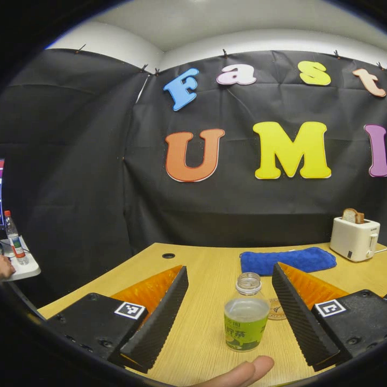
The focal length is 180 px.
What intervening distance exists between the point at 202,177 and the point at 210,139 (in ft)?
0.600

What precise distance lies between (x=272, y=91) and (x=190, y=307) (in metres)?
0.929

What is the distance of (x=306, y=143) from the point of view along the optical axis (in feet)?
1.747

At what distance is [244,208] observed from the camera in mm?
618

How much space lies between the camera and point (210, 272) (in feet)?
1.467

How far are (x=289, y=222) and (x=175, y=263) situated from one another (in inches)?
17.89

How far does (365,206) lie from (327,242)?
0.246 m

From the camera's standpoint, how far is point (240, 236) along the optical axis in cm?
63.4

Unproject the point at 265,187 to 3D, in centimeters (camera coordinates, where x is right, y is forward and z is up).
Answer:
(26.7, 59.6, 2.5)

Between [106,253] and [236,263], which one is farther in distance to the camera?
[106,253]

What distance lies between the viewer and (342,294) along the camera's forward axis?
0.187ft

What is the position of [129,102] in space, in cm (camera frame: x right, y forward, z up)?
(-40.5, 80.8, 59.0)

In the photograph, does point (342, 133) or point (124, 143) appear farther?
point (124, 143)

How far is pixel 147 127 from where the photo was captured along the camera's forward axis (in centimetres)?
80.5

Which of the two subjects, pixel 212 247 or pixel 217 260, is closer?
pixel 217 260

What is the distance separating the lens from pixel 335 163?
19.20 inches

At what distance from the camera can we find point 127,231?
786 millimetres

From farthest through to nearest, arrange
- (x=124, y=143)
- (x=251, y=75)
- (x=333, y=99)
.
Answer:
(x=124, y=143) > (x=251, y=75) > (x=333, y=99)

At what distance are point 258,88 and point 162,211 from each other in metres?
0.772

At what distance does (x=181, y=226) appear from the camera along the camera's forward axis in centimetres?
71.5

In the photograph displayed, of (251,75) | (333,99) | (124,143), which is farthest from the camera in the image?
(124,143)

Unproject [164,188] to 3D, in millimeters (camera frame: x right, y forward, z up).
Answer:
(-127, 736, 25)

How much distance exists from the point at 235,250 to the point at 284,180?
35.9 cm
